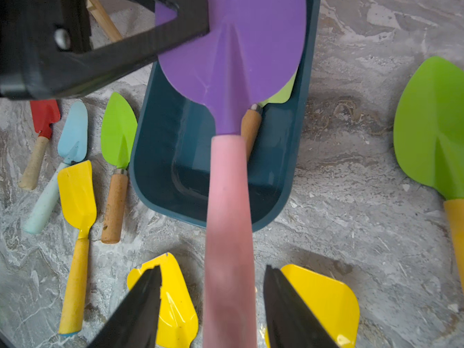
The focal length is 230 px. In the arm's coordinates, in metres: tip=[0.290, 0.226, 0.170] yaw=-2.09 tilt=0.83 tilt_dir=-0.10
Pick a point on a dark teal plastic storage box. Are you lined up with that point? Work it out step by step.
Dark teal plastic storage box: at (276, 166)
Going straight down, the gripper lands at: (215, 280)
Gap right in the image ≈ 0.002 m
Gap up in the image ≈ 0.073 m
Image right, in the arm's axes = (cos(yaw), sin(yaw)) = (cos(-2.09), sin(-2.09)) = (-0.496, -0.868)
Image up, in the arm's axes = (-sin(yaw), cos(yaw)) = (0.868, -0.496)
Move = gap right × image right + gap up × image up = 0.002 × (-0.496, -0.868) + 0.073 × (0.868, -0.496) = (0.062, -0.038) m
Goal = tip + move = (0.290, 0.226) + (0.062, -0.038) = (0.352, 0.188) m
Distance to move = √(0.062² + (-0.038)²) = 0.073 m
Lined up (within 0.02 m)? 0.073 ≥ 0.02, so no
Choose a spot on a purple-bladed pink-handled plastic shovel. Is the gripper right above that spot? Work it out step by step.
Purple-bladed pink-handled plastic shovel: at (233, 32)
Going straight down, the gripper lands at: (215, 280)
Gap right in the image ≈ 0.012 m
Gap up in the image ≈ 0.105 m
Image right, in the arm's axes = (cos(yaw), sin(yaw)) = (cos(-2.09), sin(-2.09)) = (-0.496, -0.868)
Image up, in the arm's axes = (-sin(yaw), cos(yaw)) = (0.868, -0.496)
Move = gap right × image right + gap up × image up = 0.012 × (-0.496, -0.868) + 0.105 × (0.868, -0.496) = (0.085, -0.062) m
Goal = tip + move = (0.290, 0.226) + (0.085, -0.062) = (0.375, 0.164) m
Distance to move = √(0.085² + (-0.062)²) = 0.105 m
Lined up (within 0.02 m)? 0.105 ≥ 0.02, so no
